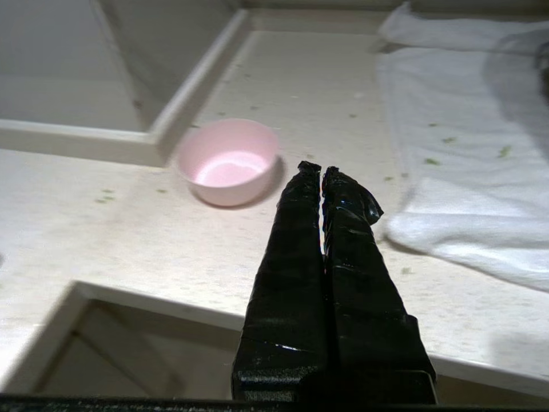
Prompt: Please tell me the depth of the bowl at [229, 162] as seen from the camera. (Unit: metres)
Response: ~0.481 metres

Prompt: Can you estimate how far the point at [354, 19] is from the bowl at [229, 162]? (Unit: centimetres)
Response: ~41.7 centimetres

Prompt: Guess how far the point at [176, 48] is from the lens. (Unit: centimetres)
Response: ~50.8 centimetres

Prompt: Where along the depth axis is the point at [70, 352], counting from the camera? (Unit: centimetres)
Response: ~40.0 centimetres

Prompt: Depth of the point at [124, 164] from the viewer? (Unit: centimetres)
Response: ~49.3 centimetres

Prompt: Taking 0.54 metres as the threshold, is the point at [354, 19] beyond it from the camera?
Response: yes

